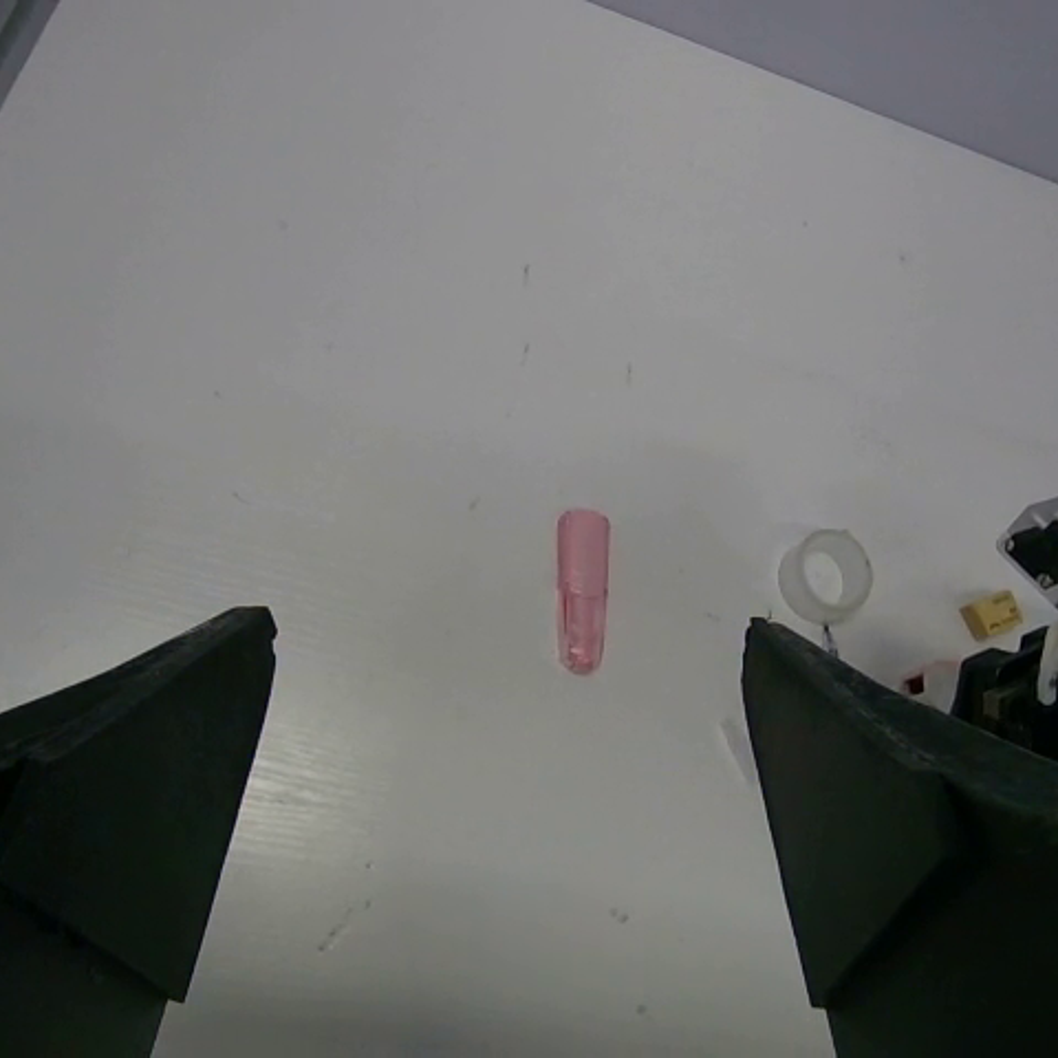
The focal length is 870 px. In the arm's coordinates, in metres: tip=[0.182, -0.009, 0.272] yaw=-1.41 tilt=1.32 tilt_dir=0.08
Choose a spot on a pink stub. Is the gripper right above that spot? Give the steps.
Pink stub: at (585, 530)
Spot straight below the gripper: (342, 807)
Gap right in the picture ≈ 0.109 m
Gap up in the picture ≈ 0.143 m
Picture right, in the arm's axes = (cos(yaw), sin(yaw)) = (cos(-1.41), sin(-1.41)) = (0.160, -0.987)
Picture up, in the arm's axes = (-sin(yaw), cos(yaw)) = (0.987, 0.160)
Move = gap right · picture right + gap up · picture up = 0.109 · (0.160, -0.987) + 0.143 · (0.987, 0.160) = (0.159, -0.085) m
New position = tip + move = (0.182, -0.009) + (0.159, -0.085) = (0.341, -0.094) m
Distance to move = √(0.159² + (-0.085)²) = 0.180 m
Lined up (within 0.02 m)? 0.180 ≥ 0.02, so no
